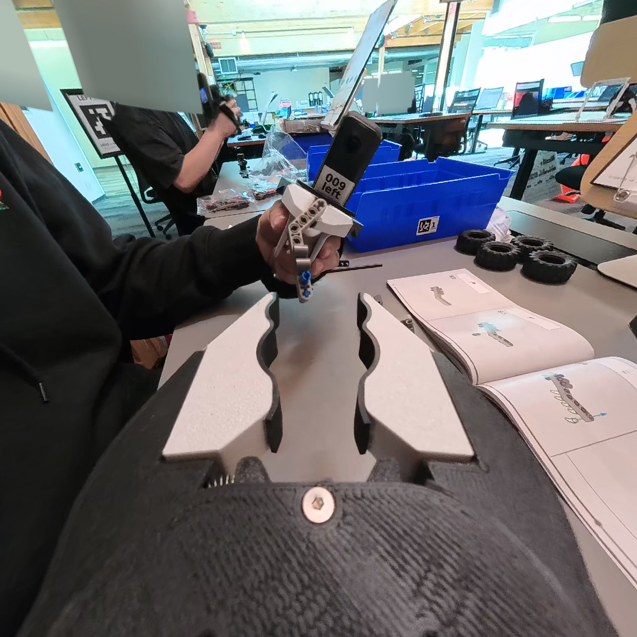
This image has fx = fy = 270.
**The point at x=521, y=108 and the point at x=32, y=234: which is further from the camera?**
point at x=521, y=108

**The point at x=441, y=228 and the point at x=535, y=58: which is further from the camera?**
point at x=535, y=58

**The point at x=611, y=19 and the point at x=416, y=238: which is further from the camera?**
point at x=611, y=19

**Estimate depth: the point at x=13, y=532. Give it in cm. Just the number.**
17.0

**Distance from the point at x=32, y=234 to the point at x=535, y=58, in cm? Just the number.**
675.0

